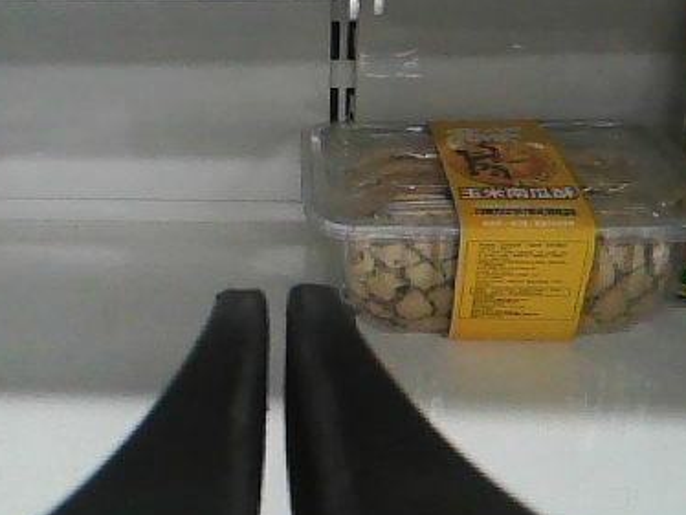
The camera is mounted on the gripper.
(1) Should the TCP slide left or right to align with the yellow label at 525,217?
Solution: Right, no doubt.
(2) What advance is still needed to bring the fingertips level with the yellow label at 525,217? Answer in meters. Round it.
Solution: Roughly 0.34 metres ahead of the tips.
